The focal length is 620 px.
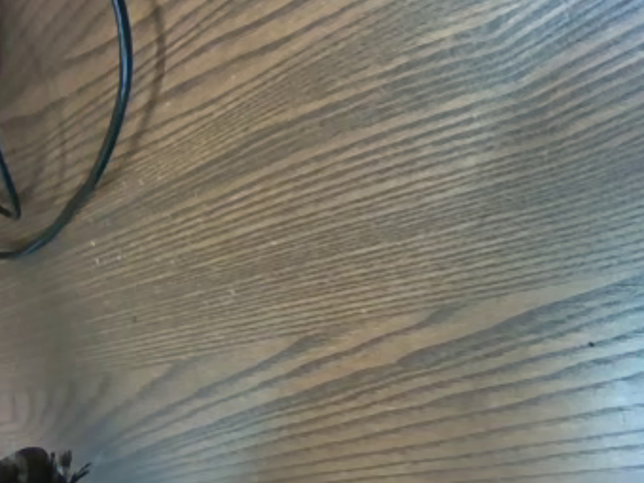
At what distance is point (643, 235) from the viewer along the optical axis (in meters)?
0.188

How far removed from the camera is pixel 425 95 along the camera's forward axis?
0.212 metres

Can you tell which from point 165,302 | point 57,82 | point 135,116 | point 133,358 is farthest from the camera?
point 133,358

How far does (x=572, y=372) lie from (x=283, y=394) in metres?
0.151

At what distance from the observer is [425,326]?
9.83 inches

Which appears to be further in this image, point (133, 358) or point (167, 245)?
point (133, 358)

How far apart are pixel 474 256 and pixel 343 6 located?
0.100m

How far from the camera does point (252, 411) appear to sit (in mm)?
335

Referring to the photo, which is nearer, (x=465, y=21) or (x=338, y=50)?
(x=465, y=21)

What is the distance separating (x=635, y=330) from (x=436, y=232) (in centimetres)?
7.8

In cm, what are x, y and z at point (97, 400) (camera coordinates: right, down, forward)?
(-14.9, 10.7, 42.3)

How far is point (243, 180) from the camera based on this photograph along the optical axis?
273 mm

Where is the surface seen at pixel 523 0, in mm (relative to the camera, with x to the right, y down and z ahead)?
(61, -73, 183)

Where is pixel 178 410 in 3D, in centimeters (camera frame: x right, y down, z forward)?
(-8.5, 10.1, 37.4)

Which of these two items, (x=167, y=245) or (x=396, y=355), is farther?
(x=167, y=245)

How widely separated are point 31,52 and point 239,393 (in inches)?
7.96

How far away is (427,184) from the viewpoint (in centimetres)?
22.4

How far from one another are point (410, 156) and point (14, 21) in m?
0.218

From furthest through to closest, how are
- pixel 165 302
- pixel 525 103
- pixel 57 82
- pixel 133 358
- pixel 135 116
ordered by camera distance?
pixel 133 358 > pixel 165 302 > pixel 57 82 > pixel 135 116 > pixel 525 103

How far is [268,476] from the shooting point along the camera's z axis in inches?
13.86

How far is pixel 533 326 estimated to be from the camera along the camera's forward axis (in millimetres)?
222

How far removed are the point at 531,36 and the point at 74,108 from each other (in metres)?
0.228

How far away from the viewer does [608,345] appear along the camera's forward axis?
20.8 cm
